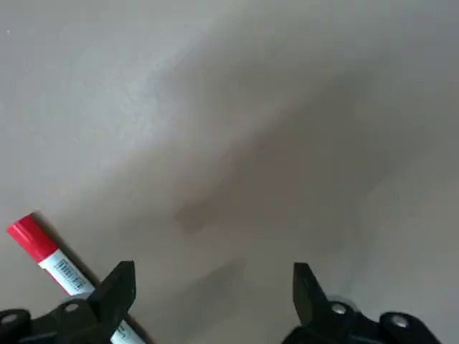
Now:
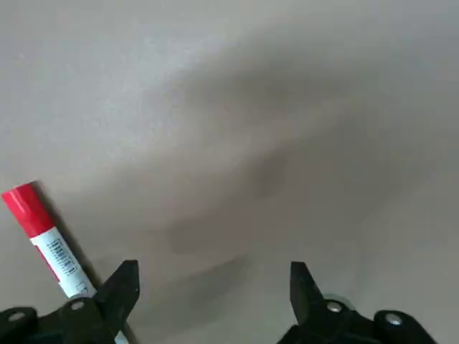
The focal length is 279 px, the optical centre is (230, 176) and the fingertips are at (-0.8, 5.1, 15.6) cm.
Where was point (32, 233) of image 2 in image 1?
[39, 258]
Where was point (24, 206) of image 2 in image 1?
[27, 235]
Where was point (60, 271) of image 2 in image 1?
[70, 288]
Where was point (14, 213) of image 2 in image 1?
[19, 243]
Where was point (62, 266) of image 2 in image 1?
[71, 282]
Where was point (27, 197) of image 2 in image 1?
[29, 228]
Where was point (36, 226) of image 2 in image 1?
[42, 252]
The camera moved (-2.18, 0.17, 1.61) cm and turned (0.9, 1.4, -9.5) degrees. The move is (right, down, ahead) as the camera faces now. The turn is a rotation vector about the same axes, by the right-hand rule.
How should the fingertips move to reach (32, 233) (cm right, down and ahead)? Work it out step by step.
Match in image 1: (39, 258)
Lens distortion: small
Corrected for the turn = (39, 258) rotated by (-0.9, -1.4, 9.5) degrees = (16, 230)
Parallax in x = 16 - 32 = -16 px
Pixels from centre = 16 - 230 = -214 px
Depth = (focal length * move right - pixels from centre * move ahead) / parallax = (279 * (-2.18) - (-214) * 1.61) / (-16) = (-608.22 - (-344.54)) / (-16) = -263.68 / (-16) = 16.5 cm
Right of the camera ≈ -11.9 cm
Down from the camera ≈ 3.5 cm
From the fingertips = (right, down, depth) - fingertips = (-11.9, 3.5, 16.5) - (-0.8, 5.1, 15.6) = (-11.1, -1.6, 0.9) cm
Would closing now pinch that exact spot? no
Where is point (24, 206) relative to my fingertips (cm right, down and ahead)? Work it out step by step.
Match in image 1: (27, 235)
Lens distortion: small
Corrected for the turn = (27, 235) rotated by (-0.9, -1.4, 9.5) degrees = (8, 205)
Parallax in x = 8 - 24 = -16 px
Pixels from centre = 8 - 230 = -222 px
Depth = (focal length * move right - pixels from centre * move ahead) / parallax = (279 * (-2.18) - (-222) * 1.61) / (-16) = (-608.22 - (-357.42)) / (-16) = -250.8 / (-16) = 15.7 cm
Right of the camera ≈ -11.8 cm
Down from the camera ≈ 1.7 cm
From the fingertips = (right, down, depth) - fingertips = (-11.8, 1.7, 15.7) - (-0.8, 5.1, 15.6) = (-11.0, -3.4, 0.1) cm
Would closing now pinch that exact spot? no
